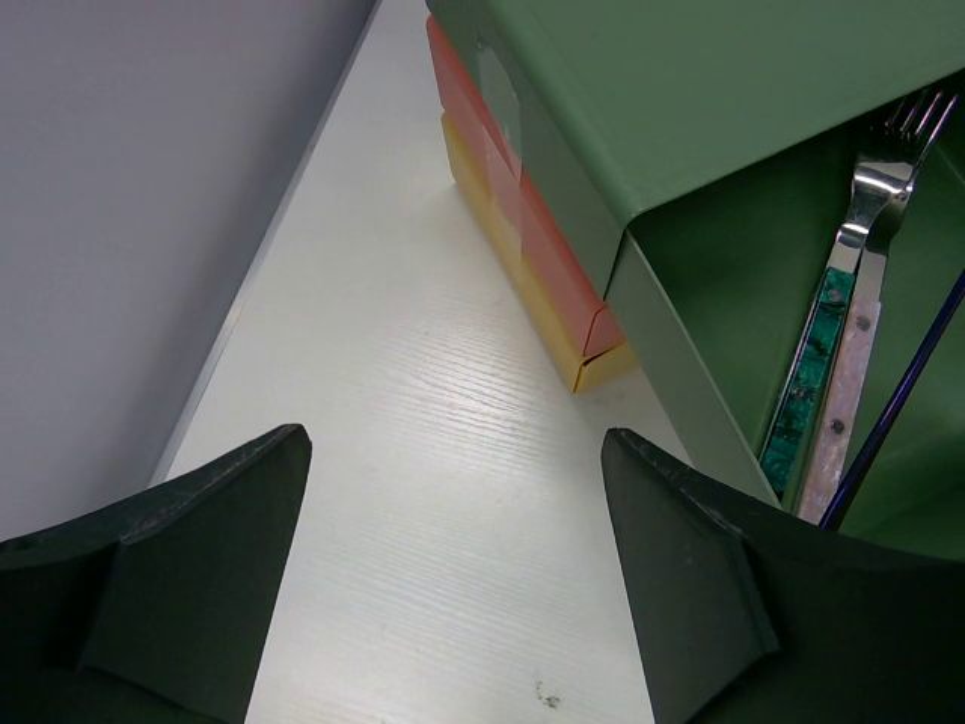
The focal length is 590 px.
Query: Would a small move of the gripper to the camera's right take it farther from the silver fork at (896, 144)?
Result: no
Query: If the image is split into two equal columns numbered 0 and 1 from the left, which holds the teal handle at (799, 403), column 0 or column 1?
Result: column 1
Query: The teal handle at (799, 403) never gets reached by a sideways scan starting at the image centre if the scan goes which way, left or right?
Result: left
